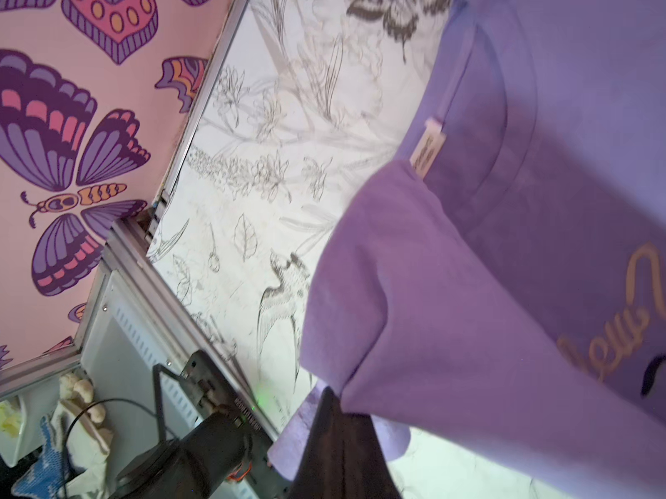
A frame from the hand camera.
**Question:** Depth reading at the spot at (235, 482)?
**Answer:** approx. 36.8 centimetres

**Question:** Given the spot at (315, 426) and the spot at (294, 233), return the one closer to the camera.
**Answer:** the spot at (315, 426)

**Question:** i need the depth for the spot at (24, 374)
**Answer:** approx. 46.7 centimetres

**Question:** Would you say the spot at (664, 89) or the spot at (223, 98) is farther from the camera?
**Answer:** the spot at (223, 98)

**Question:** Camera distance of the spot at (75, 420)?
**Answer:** approx. 48.6 centimetres

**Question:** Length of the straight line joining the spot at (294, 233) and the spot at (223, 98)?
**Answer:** approx. 15.4 centimetres

